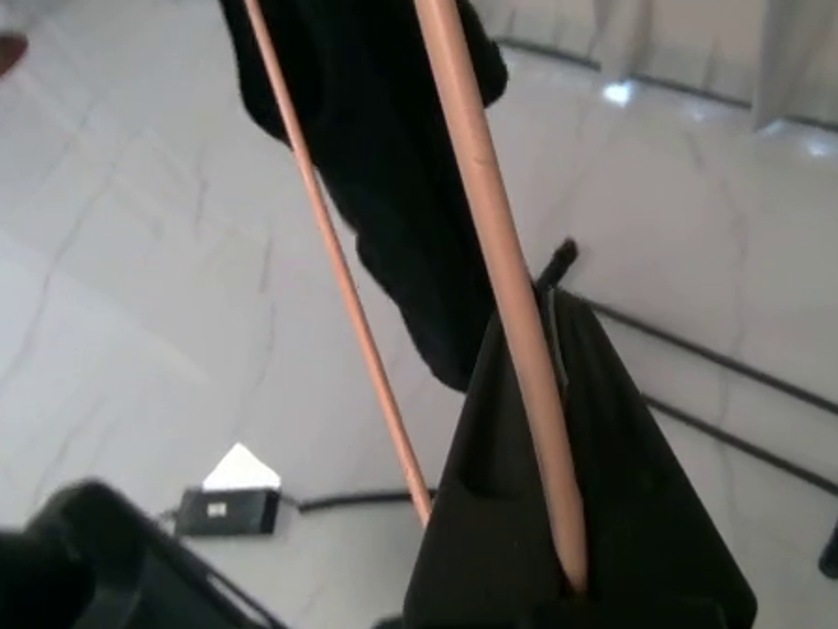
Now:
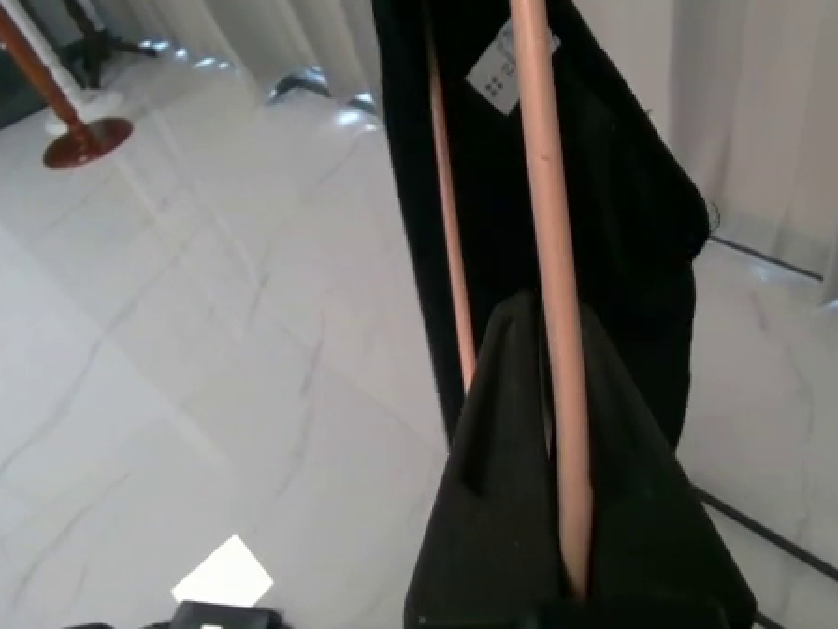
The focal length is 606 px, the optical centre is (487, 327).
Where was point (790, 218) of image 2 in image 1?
[716, 48]
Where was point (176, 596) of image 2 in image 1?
[179, 488]
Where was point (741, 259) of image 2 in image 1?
[674, 100]
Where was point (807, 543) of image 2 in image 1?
[742, 356]
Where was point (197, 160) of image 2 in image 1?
[106, 68]
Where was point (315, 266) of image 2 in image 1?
[251, 165]
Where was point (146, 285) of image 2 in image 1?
[84, 208]
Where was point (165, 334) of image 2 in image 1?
[114, 254]
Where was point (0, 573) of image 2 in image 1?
[12, 496]
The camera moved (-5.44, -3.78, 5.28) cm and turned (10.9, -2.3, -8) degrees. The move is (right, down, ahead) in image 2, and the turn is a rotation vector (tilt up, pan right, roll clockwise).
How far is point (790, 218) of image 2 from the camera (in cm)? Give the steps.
In image 1: (716, 48)
Lens distortion: small
With the camera's turn undone = (716, 48) rotated by (-10.9, 2.3, 8) degrees = (757, 208)
Parallax in x = 757 - 790 = -33 px
Pixels from centre = 757 - 487 = 270 px
Depth = (focal length * move right - pixels from centre * move ahead) / parallax = (606 * (-5.44) - 270 * 5.28) / (-33) = (-3296.64 - 1425.6) / (-33) = -4722.24 / (-33) = 143.1 cm
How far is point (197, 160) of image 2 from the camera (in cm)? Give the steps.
In image 1: (106, 68)
Lens distortion: small
With the camera's turn undone = (106, 68) rotated by (-10.9, 2.3, 8) degrees = (191, 156)
Parallax in x = 191 - 197 = -6 px, too small to triangulate
Estimated depth: about 244.7 cm
